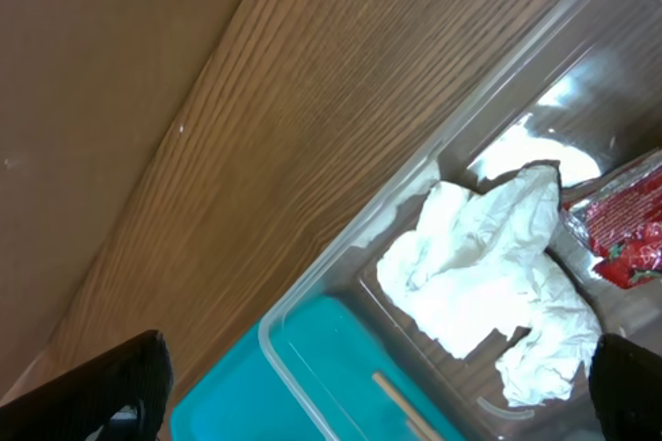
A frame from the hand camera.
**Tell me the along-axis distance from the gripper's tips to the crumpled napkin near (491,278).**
14.2 centimeters

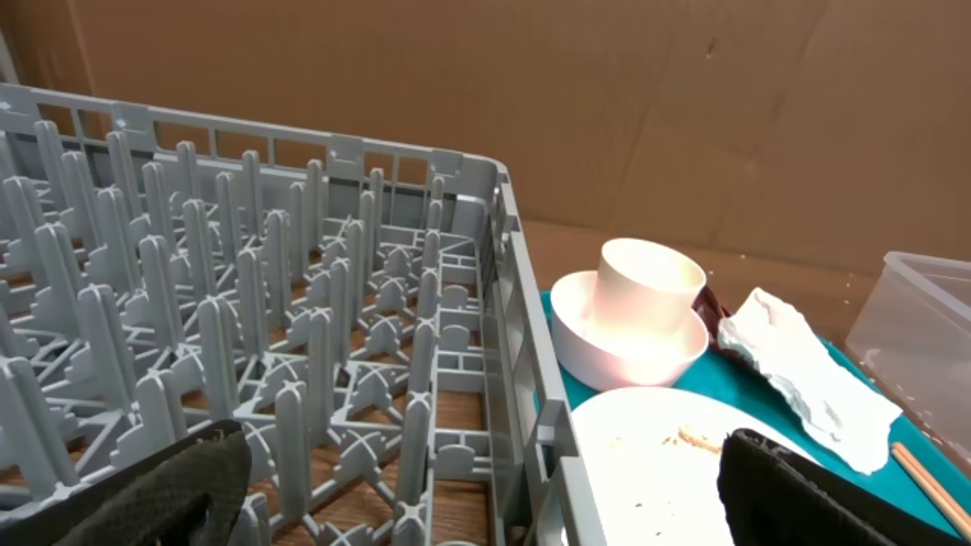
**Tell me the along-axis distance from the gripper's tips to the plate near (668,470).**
14.5 centimeters

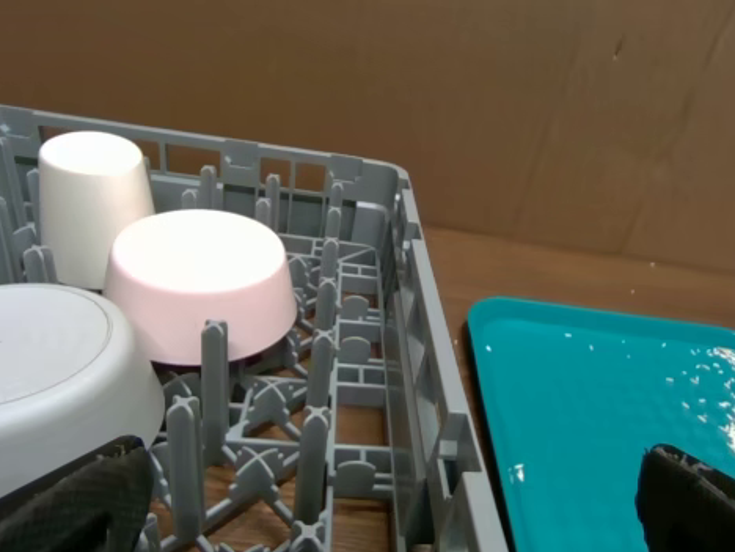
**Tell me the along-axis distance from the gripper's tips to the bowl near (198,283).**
17.4 centimeters

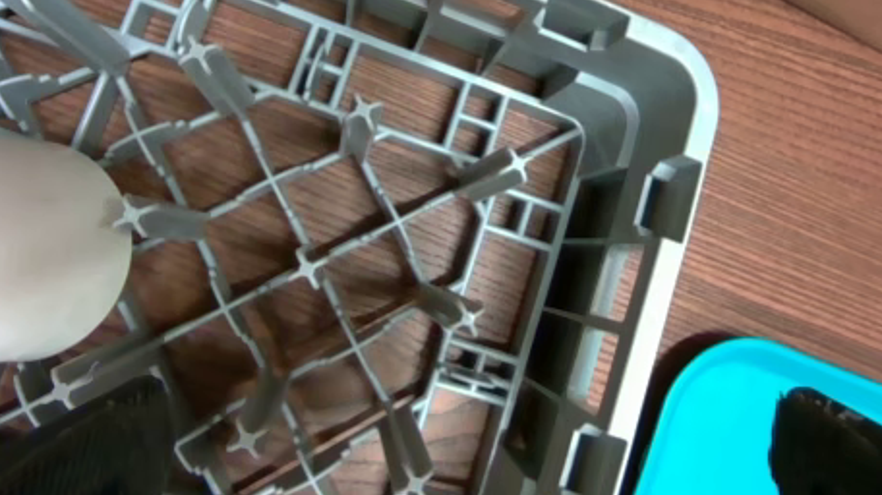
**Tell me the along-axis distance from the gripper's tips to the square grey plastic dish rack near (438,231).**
18.0 centimeters

